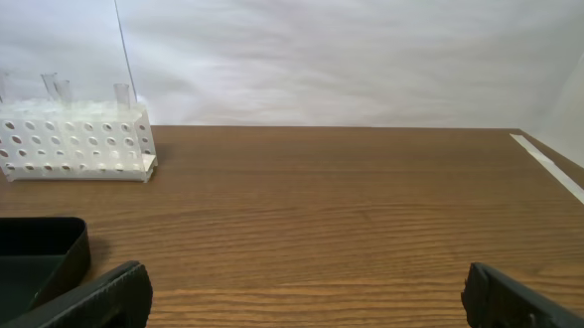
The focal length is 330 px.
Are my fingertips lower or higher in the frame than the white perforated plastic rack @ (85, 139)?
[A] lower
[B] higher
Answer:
[A] lower
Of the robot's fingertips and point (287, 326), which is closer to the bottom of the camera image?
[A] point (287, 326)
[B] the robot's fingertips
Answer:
[A] point (287, 326)
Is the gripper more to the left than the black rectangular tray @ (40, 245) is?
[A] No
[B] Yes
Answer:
[A] No
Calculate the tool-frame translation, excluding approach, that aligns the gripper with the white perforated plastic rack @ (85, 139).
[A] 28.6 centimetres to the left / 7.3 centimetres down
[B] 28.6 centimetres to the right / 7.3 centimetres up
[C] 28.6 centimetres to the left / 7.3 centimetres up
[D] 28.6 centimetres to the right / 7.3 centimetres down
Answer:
[A] 28.6 centimetres to the left / 7.3 centimetres down
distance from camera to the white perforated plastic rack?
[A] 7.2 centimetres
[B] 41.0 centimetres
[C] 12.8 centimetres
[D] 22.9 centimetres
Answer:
[B] 41.0 centimetres
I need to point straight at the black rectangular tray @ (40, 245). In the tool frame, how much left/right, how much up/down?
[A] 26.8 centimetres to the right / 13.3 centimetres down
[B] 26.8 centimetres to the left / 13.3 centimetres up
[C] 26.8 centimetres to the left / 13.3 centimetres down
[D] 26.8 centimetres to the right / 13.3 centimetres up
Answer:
[C] 26.8 centimetres to the left / 13.3 centimetres down
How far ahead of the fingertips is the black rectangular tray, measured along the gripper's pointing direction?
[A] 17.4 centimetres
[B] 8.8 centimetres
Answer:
[A] 17.4 centimetres
